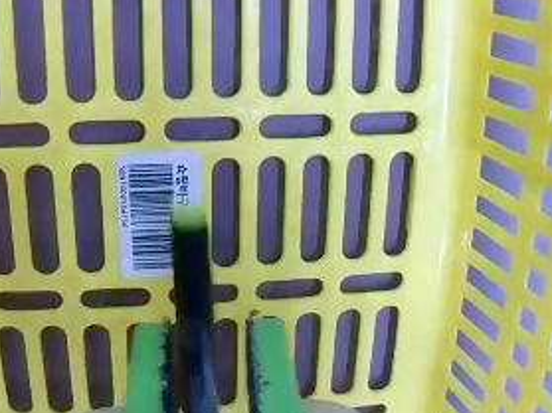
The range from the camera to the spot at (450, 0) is 20.5 cm.
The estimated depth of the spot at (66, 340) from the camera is 22.0 cm.
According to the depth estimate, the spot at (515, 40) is 18.9 cm from the camera.
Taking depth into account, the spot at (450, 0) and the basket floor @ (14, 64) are 12.8 cm apart.
